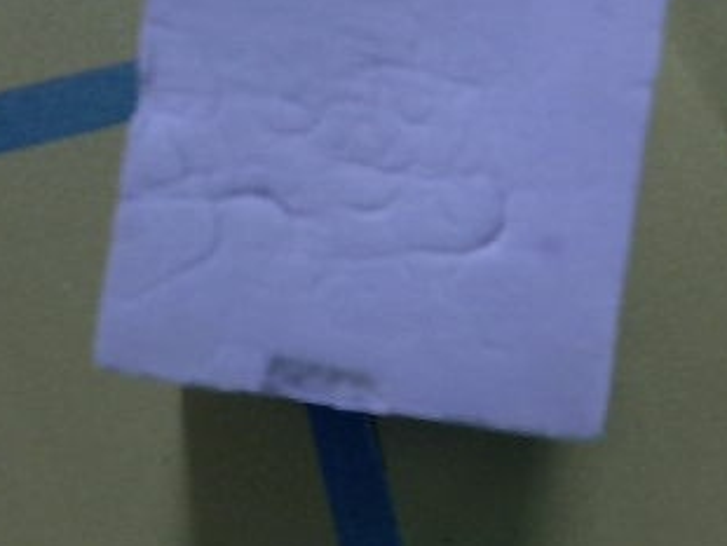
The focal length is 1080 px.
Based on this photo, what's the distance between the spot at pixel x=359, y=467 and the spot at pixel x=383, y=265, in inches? 2.5 inches.
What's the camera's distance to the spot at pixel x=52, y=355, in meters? 0.179 meters.
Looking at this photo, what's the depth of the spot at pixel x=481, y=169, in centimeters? 12.3 centimeters.
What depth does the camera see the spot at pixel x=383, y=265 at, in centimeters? 12.2 centimeters.
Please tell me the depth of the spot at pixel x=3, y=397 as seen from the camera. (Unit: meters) 0.178 meters.
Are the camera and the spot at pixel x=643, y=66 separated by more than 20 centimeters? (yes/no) No.
